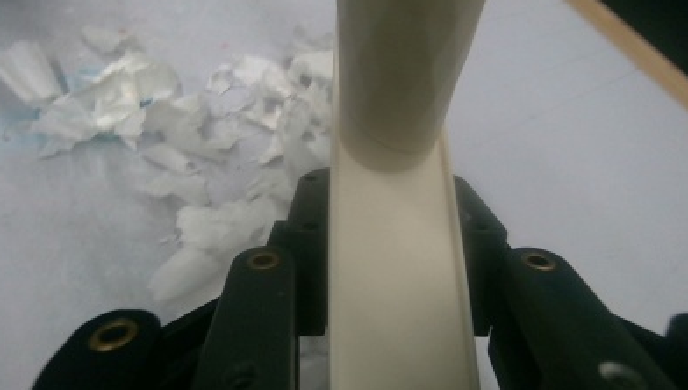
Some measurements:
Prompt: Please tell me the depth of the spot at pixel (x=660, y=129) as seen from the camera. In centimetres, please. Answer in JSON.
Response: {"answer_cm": 28.1}

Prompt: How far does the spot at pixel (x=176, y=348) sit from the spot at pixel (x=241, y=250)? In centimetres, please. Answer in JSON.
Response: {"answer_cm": 9.5}

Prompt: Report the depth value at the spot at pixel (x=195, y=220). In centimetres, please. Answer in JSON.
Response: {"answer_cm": 16.3}

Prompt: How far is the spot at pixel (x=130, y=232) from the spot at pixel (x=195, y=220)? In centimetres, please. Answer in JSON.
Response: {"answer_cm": 2.5}

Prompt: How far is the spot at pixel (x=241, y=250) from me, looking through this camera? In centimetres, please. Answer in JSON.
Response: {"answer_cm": 15.9}

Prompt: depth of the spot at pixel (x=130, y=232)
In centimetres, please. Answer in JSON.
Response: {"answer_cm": 15.6}

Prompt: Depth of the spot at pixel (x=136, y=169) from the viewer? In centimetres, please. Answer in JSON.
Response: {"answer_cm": 16.9}

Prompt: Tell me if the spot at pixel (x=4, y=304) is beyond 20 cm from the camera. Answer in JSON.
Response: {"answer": false}

